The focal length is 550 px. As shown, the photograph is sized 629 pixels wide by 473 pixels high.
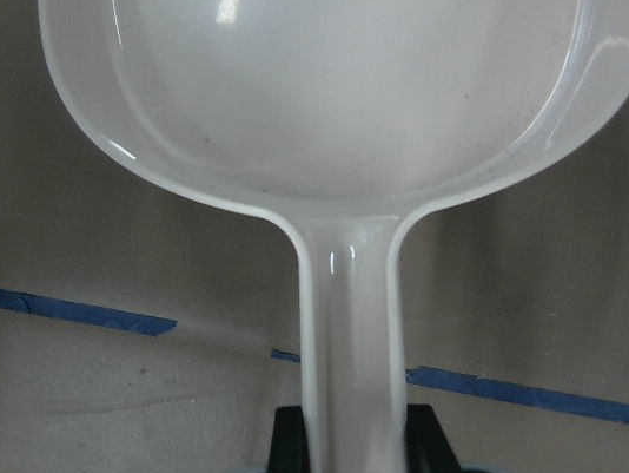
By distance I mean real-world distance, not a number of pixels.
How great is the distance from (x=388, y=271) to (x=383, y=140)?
85 millimetres

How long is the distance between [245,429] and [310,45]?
0.621ft

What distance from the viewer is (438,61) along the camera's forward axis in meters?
0.235

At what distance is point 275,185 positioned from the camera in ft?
0.753

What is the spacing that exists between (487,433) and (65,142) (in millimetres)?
260

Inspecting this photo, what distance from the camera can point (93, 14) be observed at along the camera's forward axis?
0.719 ft

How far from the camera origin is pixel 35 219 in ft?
0.929

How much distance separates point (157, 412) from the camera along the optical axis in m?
0.282

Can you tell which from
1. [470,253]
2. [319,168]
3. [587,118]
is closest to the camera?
[587,118]

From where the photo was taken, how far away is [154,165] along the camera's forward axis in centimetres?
20.4

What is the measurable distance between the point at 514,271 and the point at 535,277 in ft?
0.035

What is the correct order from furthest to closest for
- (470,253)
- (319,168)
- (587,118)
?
1. (470,253)
2. (319,168)
3. (587,118)

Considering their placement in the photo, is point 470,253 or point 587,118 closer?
point 587,118

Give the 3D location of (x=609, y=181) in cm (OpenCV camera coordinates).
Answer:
(14.4, -2.7, 26.8)

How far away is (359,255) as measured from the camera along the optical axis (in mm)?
172

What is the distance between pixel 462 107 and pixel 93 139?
0.477ft

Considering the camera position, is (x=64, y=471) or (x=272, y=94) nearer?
(x=272, y=94)

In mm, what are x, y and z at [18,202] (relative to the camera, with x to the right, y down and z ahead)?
(-154, -18, 283)

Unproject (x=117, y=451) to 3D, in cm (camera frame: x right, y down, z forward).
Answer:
(-10.3, 11.1, 28.3)

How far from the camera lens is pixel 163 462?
282 mm

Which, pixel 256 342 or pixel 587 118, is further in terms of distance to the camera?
pixel 256 342

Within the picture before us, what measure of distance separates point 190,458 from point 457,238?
176 mm

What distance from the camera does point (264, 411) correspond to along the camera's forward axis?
0.915ft
